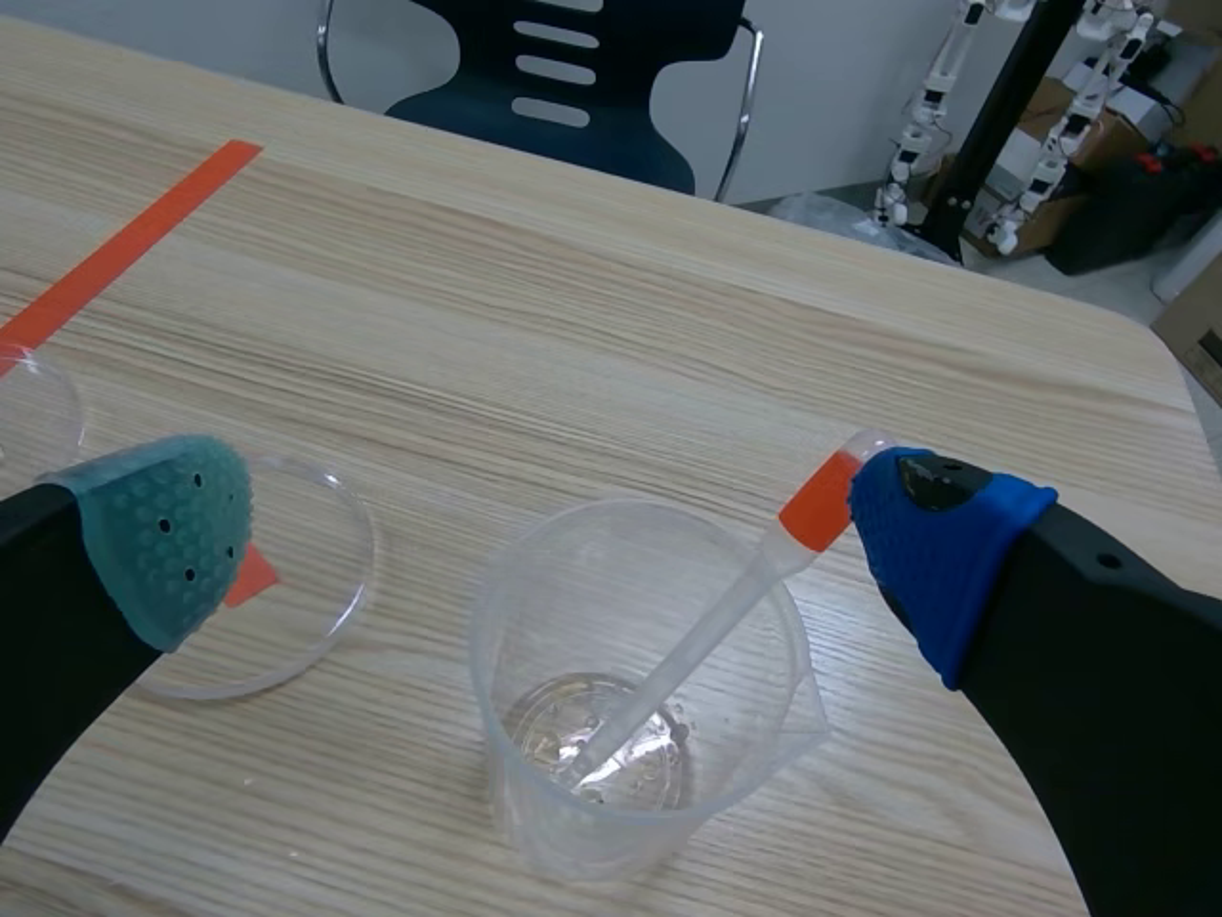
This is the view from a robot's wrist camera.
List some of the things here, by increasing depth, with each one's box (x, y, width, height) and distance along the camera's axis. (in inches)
clear petri dish: [139, 457, 235, 244], 10.3 in
clear petri dish: [0, 348, 84, 151], 11.2 in
orange tape strip: [0, 139, 279, 469], 12.5 in
dark blue chair: [317, 0, 445, 201], 39.0 in
cardboard box: [1018, 78, 131, 96], 61.0 in
black case: [1046, 147, 176, 128], 63.1 in

